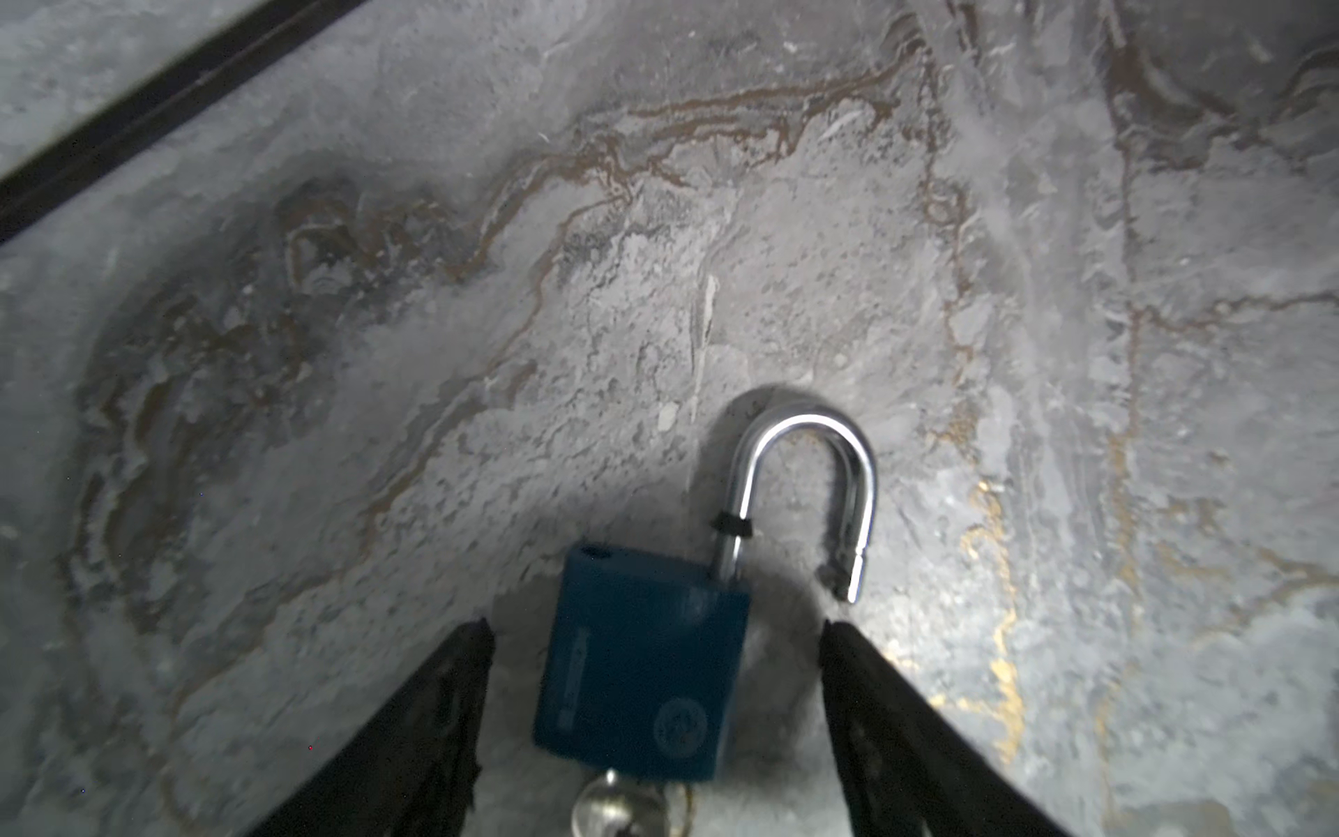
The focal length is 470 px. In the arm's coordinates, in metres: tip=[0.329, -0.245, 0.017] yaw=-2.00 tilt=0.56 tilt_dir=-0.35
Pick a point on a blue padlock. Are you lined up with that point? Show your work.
Blue padlock: pixel (642, 667)
Where the gripper would land: (653, 662)
Error right in the picture ≈ -0.002 m
Error up in the picture ≈ 0.001 m
Picture right, in the arm's axes = (cos(yaw), sin(yaw)) = (cos(-2.00), sin(-2.00)) = (-0.416, -0.909)
Picture up, in the arm's axes = (-sin(yaw), cos(yaw)) = (0.909, -0.416)
Move = error right * picture right + error up * picture up = -0.002 * (-0.416, -0.909) + 0.001 * (0.909, -0.416) = (0.002, 0.001) m
Goal = tip + move = (0.329, -0.245) + (0.002, 0.001) = (0.331, -0.244) m
Distance to move = sqrt(0.002^2 + 0.001^2) = 0.002 m
Lined up (within 0.02 m)? 0.002 < 0.02, so yes
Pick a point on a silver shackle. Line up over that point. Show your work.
Silver shackle: pixel (801, 418)
Where the gripper would land: (653, 662)
Error right in the picture ≈ 0.032 m
Error up in the picture ≈ 0.045 m
Picture right, in the arm's axes = (cos(yaw), sin(yaw)) = (cos(-2.00), sin(-2.00)) = (-0.416, -0.909)
Picture up, in the arm's axes = (-sin(yaw), cos(yaw)) = (0.909, -0.416)
Move = error right * picture right + error up * picture up = 0.032 * (-0.416, -0.909) + 0.045 * (0.909, -0.416) = (0.028, -0.048) m
Goal = tip + move = (0.329, -0.245) + (0.028, -0.048) = (0.357, -0.293) m
Distance to move = sqrt(0.028^2 + (-0.048)^2) = 0.056 m
Lined up before the move (within 0.02 m)? 0.056 >= 0.02, so no
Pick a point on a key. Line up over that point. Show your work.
Key: pixel (616, 804)
Where the gripper would land: (653, 662)
Error right in the picture ≈ -0.009 m
Error up in the picture ≈ -0.031 m
Picture right, in the arm's axes = (cos(yaw), sin(yaw)) = (cos(-2.00), sin(-2.00)) = (-0.416, -0.909)
Picture up, in the arm's axes = (-sin(yaw), cos(yaw)) = (0.909, -0.416)
Move = error right * picture right + error up * picture up = -0.009 * (-0.416, -0.909) + (-0.031) * (0.909, -0.416) = (-0.024, 0.021) m
Goal = tip + move = (0.329, -0.245) + (-0.024, 0.021) = (0.305, -0.224) m
Distance to move = sqrt((-0.024)^2 + 0.021^2) = 0.032 m
Lined up before the move (within 0.02 m)? 0.032 >= 0.02, so no
